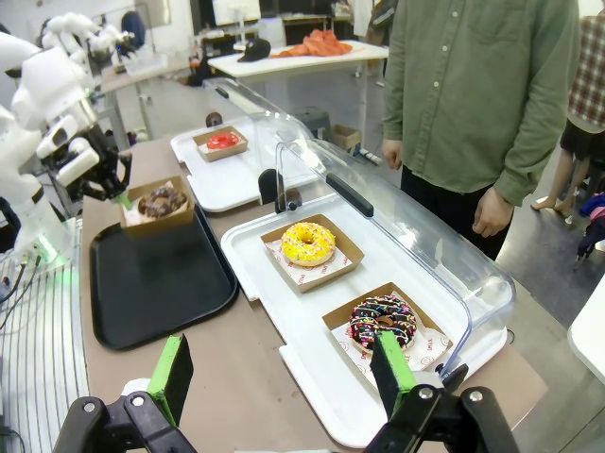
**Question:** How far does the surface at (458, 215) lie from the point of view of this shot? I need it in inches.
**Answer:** 29.0 in

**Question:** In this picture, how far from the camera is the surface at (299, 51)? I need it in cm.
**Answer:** 221.8 cm

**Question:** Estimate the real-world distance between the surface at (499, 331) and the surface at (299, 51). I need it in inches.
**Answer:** 91.8 in

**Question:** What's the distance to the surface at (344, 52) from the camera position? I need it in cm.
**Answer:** 219.2 cm

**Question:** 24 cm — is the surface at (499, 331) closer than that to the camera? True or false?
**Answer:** false

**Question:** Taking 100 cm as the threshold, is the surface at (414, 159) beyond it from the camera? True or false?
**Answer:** false

